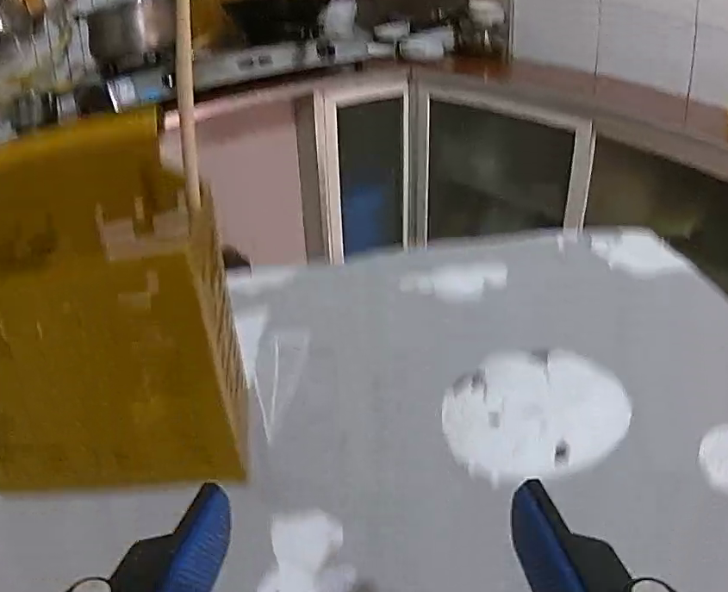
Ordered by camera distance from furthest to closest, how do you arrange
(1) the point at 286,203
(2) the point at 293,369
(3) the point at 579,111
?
(1) the point at 286,203
(3) the point at 579,111
(2) the point at 293,369

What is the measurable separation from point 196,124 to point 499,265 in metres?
0.92

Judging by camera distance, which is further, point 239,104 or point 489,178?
point 489,178

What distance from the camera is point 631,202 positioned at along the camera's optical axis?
3.633 ft

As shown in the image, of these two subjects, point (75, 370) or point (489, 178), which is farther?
point (489, 178)

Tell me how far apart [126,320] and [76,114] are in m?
1.27

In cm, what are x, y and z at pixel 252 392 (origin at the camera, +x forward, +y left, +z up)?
(30.0, 6.5, -5.5)

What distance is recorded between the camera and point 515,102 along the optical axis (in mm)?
1193

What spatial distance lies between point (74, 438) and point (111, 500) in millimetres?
41

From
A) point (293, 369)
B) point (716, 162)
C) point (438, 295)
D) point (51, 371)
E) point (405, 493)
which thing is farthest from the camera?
point (716, 162)

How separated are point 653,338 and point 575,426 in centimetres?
11.8

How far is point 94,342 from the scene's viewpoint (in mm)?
195

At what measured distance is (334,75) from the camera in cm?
126.7

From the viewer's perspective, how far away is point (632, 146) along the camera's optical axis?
40.63 inches

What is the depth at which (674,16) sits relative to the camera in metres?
1.24

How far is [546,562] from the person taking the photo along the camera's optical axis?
8.4 centimetres

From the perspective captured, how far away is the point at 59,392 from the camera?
8.06 inches

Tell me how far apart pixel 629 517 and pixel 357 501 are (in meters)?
0.13

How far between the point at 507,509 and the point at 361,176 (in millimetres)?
1300

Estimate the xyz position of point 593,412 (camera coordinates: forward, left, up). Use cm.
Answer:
(27.9, -13.1, -6.4)

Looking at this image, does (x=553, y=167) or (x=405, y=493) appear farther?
(x=553, y=167)

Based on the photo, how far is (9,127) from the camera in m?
1.17

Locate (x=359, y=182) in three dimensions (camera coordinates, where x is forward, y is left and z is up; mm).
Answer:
(1462, 12, 318)
